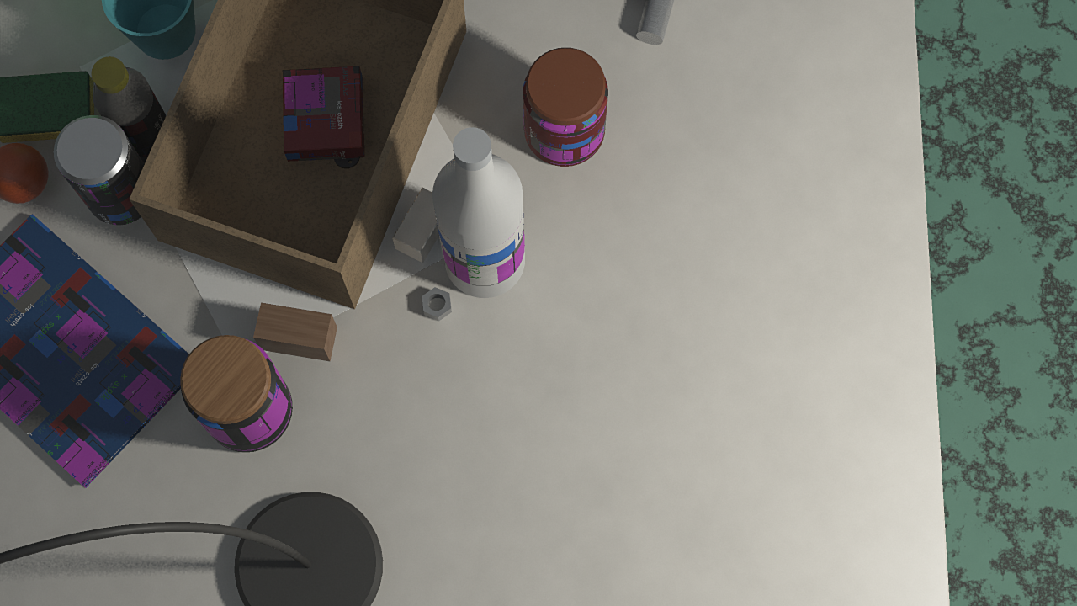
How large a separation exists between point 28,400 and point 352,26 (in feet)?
1.548

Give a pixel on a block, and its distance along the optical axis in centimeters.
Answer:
(418, 228), 163.7 centimeters

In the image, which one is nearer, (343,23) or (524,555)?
(524,555)

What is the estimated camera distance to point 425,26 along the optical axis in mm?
1728

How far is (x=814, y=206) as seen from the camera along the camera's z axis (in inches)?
66.12

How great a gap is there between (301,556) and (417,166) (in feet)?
1.309

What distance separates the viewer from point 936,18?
103.93 inches

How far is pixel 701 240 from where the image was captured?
1.671 m

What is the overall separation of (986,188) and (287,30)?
4.042 ft

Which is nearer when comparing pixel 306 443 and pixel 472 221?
pixel 472 221

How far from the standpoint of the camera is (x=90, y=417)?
1618mm

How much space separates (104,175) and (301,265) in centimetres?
19.1

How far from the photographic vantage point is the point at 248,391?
59.07 inches

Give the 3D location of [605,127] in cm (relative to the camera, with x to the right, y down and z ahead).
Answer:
(6.3, -16.6, 167.7)

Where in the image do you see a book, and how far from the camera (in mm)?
[76,354], 1634 mm

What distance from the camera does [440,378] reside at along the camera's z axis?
5.367 ft

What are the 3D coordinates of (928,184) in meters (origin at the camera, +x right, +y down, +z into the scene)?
(0.567, -0.172, 2.569)

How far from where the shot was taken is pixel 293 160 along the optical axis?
1.684m

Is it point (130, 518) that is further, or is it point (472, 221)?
point (130, 518)
